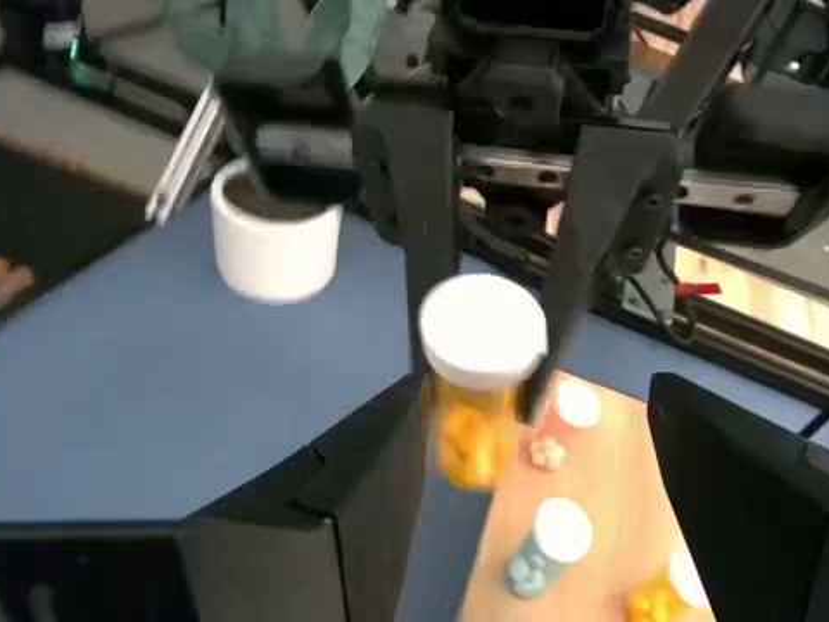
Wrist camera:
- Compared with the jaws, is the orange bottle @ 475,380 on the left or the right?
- Compared with the jaws, the orange bottle @ 475,380 is off to the left.
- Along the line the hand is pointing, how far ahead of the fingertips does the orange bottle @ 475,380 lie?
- Projected onto the approach axis, the distance from the fingertips to the orange bottle @ 475,380 comes to 0.6 cm.
